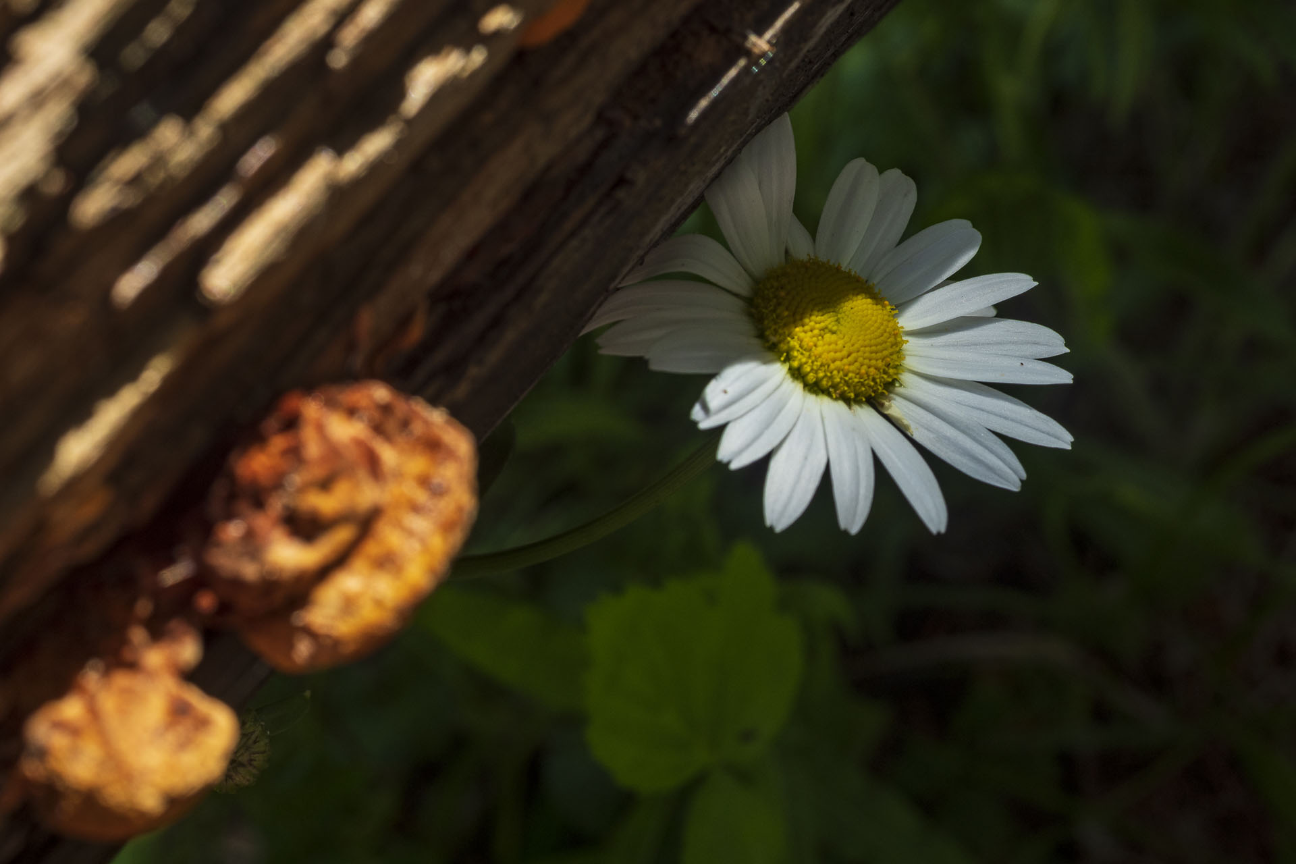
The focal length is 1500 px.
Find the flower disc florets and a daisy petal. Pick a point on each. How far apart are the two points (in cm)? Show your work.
Flower disc florets: pixel (829, 329), depth ≈ 14.7 cm
Daisy petal: pixel (991, 410), depth ≈ 14.7 cm
Difference in the image plane ≈ 1.8 cm
Depth difference = 14.7 - 14.7 = 0.0 cm
Total distance = √(difference in the image plane² + depth difference²) = √(1.8² + 0.0²) = 1.8 cm
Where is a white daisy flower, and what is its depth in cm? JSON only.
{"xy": [839, 341], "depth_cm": 14.6}
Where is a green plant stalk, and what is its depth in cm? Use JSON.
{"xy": [590, 526], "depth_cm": 14.3}
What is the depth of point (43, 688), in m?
0.11
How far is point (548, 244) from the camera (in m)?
0.13
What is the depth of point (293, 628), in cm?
11.2
